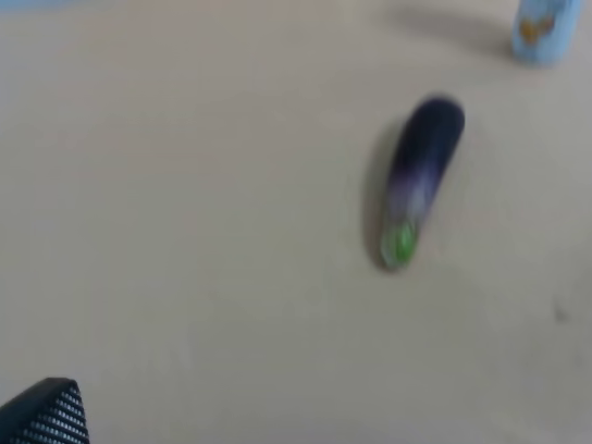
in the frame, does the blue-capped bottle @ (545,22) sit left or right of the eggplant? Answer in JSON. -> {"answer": "right"}
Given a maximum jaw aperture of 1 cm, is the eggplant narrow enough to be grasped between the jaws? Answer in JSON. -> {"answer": false}
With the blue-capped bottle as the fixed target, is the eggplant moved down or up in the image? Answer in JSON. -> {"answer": "up"}
